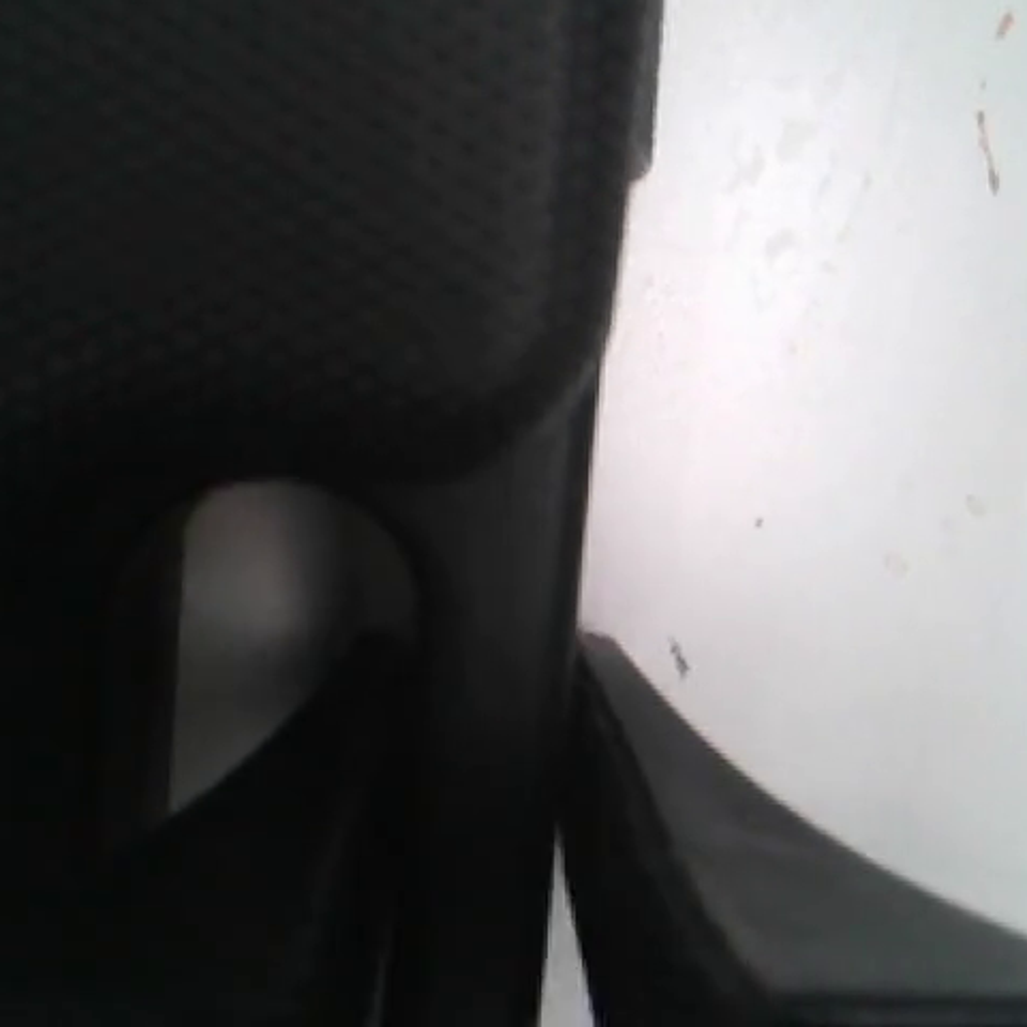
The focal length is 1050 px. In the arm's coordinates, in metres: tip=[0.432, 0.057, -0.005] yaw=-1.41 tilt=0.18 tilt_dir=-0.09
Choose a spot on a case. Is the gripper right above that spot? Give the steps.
Case: at (217, 257)
Spot straight below the gripper: (484, 766)
Gap right in the image ≈ -0.021 m
Gap up in the image ≈ 0.056 m
Image right, in the arm's axes = (cos(yaw), sin(yaw)) = (cos(-1.41), sin(-1.41)) = (0.160, -0.987)
Image up, in the arm's axes = (-sin(yaw), cos(yaw)) = (0.987, 0.160)
Move = gap right × image right + gap up × image up = -0.021 × (0.160, -0.987) + 0.056 × (0.987, 0.160) = (0.052, 0.030) m
Goal = tip + move = (0.432, 0.057) + (0.052, 0.030) = (0.484, 0.087) m
Distance to move = √(0.052² + 0.030²) = 0.060 m
Lined up (within 0.02 m)? 0.060 ≥ 0.02, so no
